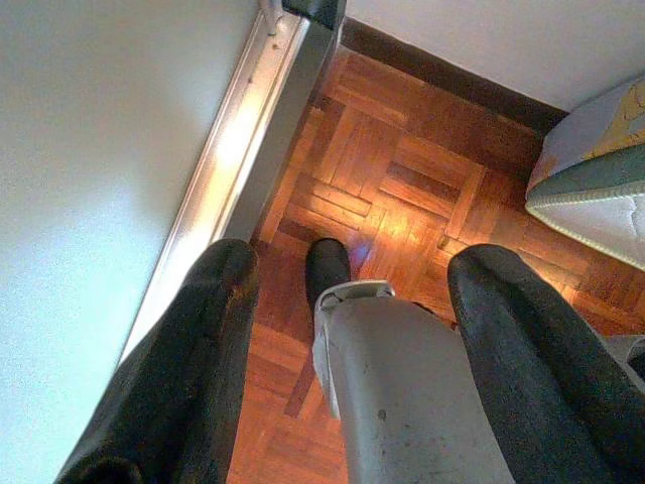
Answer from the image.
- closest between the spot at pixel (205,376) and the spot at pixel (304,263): the spot at pixel (205,376)
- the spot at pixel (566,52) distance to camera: 46.1 centimeters
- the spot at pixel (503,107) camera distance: 63.0 centimeters
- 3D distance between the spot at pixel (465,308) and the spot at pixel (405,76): 61.6 centimeters
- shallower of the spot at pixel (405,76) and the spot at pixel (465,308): the spot at pixel (465,308)
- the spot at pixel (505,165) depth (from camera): 64.8 centimeters
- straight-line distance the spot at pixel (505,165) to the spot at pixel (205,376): 67.4 centimeters
